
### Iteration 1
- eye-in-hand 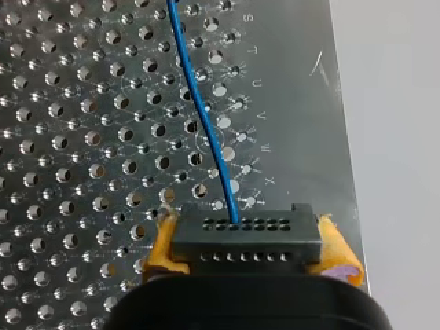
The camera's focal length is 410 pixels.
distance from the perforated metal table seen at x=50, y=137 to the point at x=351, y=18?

Just about 19.9 cm.

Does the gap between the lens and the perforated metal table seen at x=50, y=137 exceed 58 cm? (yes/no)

No.

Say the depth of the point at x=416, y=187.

Its depth is about 24.6 cm.


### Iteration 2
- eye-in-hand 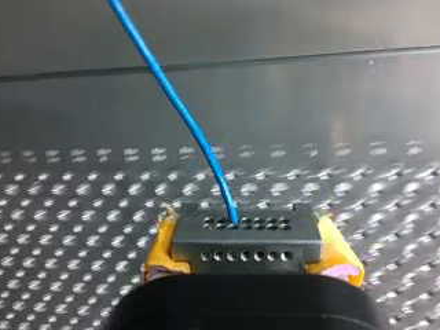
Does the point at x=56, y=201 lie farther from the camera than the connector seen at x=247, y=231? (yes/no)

Yes.

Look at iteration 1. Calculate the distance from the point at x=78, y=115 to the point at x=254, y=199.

Best guess: 11.9 cm.

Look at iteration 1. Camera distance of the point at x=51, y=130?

Looks like 26.0 cm.

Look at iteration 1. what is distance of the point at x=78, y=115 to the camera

That's 25.9 cm.

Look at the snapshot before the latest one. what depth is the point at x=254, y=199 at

Somewhere near 24.8 cm.

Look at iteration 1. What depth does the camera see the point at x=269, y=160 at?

The depth is 24.9 cm.

